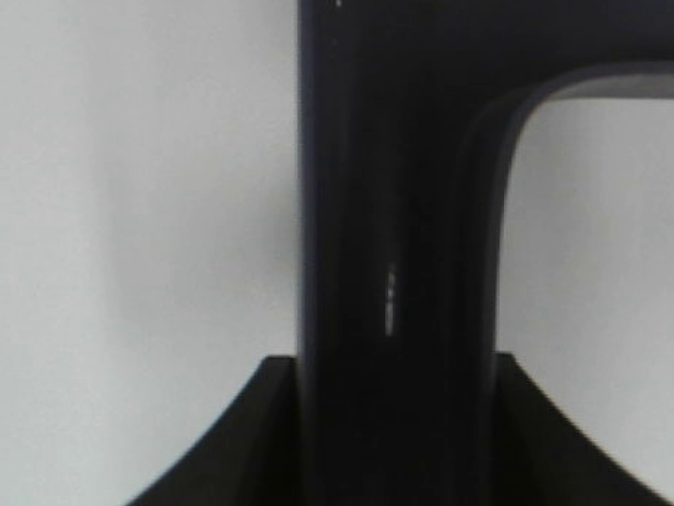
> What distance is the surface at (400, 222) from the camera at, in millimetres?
The depth is 118mm.
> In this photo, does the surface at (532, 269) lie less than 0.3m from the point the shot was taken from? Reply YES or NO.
YES.
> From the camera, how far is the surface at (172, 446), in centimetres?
About 20.3cm.
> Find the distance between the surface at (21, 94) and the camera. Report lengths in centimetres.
18.1cm or so.
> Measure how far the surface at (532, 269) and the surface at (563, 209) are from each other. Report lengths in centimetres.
Roughly 1.8cm.
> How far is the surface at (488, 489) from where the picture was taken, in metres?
0.107m or so.
